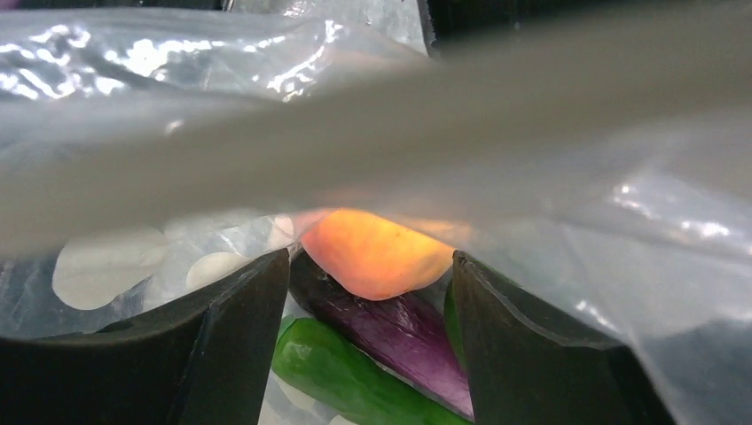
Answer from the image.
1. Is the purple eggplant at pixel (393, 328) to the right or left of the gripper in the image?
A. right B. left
A.
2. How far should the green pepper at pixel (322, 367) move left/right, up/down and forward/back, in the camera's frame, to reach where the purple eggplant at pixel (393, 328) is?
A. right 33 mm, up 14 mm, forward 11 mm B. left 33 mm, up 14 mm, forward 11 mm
A.
